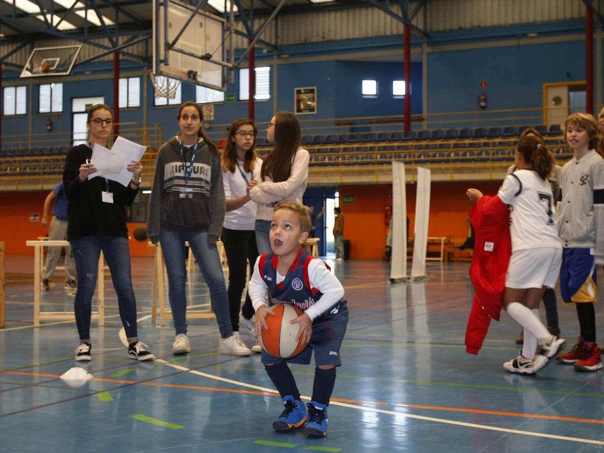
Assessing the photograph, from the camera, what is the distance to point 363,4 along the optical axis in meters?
25.2

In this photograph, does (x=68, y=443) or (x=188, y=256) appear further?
(x=188, y=256)

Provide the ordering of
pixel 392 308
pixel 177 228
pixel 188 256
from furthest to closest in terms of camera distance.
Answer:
pixel 188 256, pixel 392 308, pixel 177 228

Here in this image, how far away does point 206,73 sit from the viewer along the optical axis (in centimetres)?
1416

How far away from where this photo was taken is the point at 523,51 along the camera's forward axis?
23.3m

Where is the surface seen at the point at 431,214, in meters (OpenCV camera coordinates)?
(4.14, -0.38, 23.00)

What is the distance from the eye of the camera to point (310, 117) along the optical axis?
26343 mm

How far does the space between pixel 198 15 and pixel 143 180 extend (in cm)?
1177

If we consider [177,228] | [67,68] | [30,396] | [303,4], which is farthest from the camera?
[303,4]

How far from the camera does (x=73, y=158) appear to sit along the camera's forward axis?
5.06m

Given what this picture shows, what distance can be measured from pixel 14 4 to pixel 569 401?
2374cm

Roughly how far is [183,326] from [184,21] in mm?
9056

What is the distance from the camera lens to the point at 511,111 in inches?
905

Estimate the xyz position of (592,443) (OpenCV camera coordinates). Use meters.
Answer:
(1.21, 0.90, 2.97)

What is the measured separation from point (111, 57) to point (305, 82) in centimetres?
849

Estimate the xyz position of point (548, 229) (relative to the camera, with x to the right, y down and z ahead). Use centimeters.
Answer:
(155, 2, 451)

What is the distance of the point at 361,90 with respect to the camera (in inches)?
1040

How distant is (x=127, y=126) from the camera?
2878 cm

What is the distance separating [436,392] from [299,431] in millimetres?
1056

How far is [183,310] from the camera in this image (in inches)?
208

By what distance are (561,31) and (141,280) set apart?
16.2 metres

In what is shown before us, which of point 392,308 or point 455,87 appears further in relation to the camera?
point 455,87
